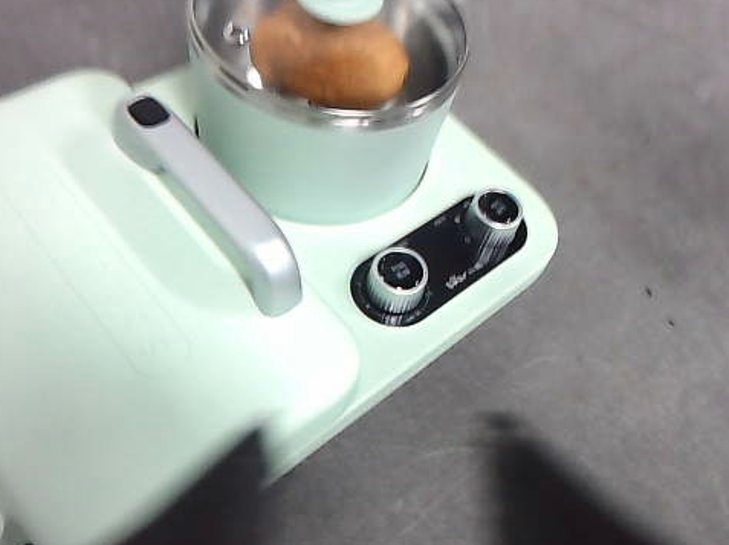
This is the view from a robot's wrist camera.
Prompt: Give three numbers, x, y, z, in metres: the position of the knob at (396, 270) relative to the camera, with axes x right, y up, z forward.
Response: (0.010, 0.000, 0.399)

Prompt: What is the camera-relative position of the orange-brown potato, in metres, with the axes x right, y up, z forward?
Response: (-0.015, 0.114, 0.389)

